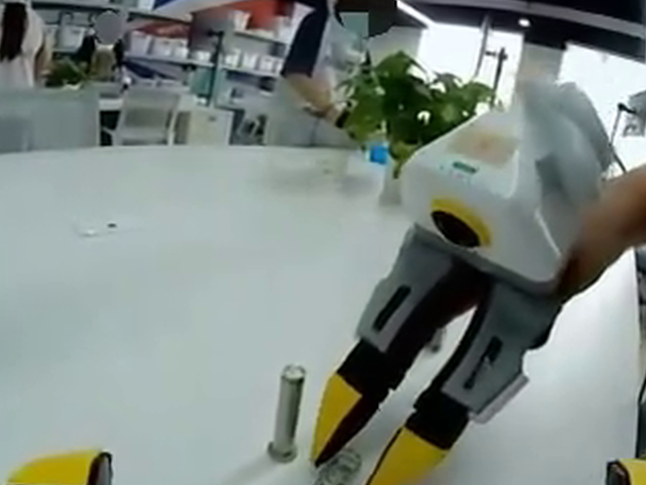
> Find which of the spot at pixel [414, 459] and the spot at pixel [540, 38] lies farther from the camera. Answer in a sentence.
The spot at pixel [540, 38] is further.
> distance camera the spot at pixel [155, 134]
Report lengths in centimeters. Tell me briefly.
Around 287 cm.
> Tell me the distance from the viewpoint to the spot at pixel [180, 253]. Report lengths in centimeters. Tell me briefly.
Looks like 46 cm.
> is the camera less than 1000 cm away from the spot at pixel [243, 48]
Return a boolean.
true
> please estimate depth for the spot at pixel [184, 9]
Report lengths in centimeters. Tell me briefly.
455 cm or so.
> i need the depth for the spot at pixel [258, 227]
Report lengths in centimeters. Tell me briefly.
60 cm, roughly.
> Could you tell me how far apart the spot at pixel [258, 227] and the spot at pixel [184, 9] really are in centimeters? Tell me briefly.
Somewhere around 512 cm.
